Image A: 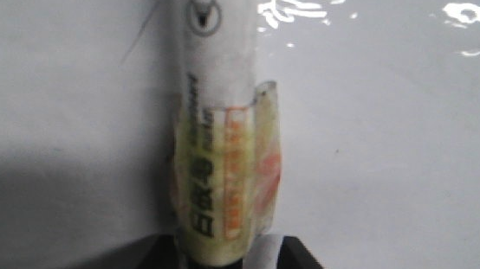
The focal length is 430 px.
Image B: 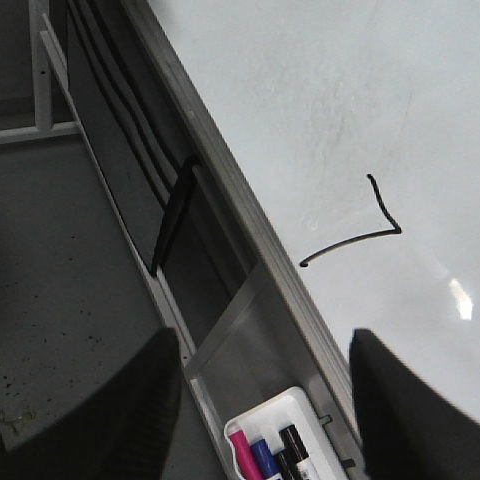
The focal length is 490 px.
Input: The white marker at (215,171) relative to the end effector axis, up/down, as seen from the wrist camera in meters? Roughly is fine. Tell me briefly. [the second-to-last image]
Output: A correction of 0.04 m up.
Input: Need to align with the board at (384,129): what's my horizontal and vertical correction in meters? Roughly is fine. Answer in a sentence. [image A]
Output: Jog 0.05 m right and 0.03 m up.
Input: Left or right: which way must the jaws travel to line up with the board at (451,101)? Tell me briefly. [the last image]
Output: Right for the board at (451,101).
